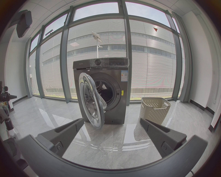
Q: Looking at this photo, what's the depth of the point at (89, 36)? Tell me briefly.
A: Around 1.013 m.
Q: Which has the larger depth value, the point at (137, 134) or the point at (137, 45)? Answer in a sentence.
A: The point at (137, 45) is further away.
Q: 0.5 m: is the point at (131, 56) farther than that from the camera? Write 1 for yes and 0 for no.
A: 1
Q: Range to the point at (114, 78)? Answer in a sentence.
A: Its depth is about 0.581 m.
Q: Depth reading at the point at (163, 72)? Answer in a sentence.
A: The depth is 1.100 m.
